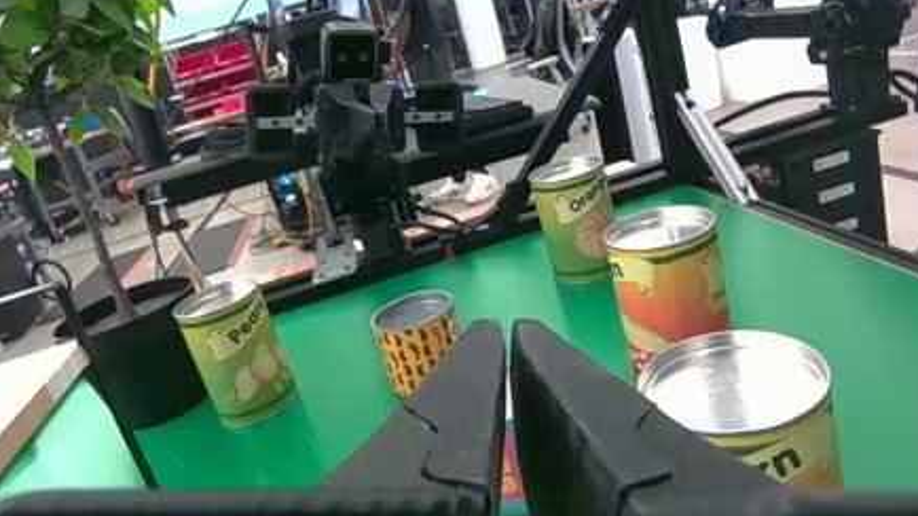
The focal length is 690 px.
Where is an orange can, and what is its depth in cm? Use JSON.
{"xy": [661, 242], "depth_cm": 40.4}
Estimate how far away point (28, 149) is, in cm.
55.0
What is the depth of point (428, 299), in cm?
53.8
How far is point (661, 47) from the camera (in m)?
0.767
